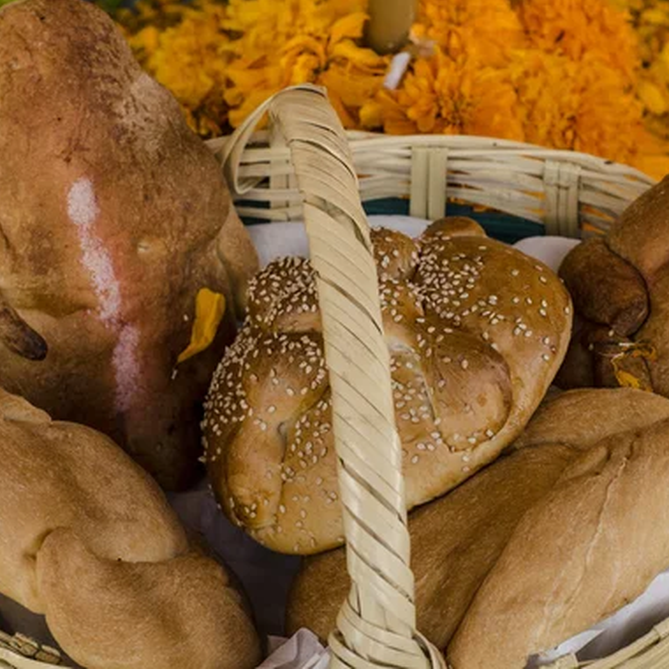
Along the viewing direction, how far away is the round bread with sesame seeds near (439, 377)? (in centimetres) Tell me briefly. Around 55.9 cm.
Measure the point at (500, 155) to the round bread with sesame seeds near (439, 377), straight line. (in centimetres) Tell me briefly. About 17.0 cm.
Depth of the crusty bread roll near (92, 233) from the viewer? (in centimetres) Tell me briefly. Somewhere near 58.5 cm.
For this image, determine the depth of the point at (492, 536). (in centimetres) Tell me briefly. I'd estimate 53.5 cm.
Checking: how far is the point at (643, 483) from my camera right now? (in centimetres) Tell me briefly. Somewhere near 52.2 cm.
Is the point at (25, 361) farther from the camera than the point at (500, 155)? no
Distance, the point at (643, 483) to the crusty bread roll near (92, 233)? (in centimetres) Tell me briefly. approx 21.0 cm
